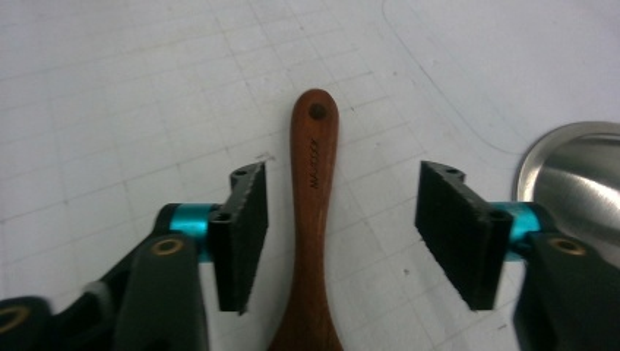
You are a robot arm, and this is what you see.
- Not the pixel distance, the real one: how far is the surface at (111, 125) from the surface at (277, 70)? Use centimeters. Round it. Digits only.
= 9
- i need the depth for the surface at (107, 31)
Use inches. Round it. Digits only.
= 7
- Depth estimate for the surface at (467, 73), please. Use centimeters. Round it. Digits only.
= 20
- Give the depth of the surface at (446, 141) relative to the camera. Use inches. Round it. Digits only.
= 7
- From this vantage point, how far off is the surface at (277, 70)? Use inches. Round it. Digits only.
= 7
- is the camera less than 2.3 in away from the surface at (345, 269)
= no
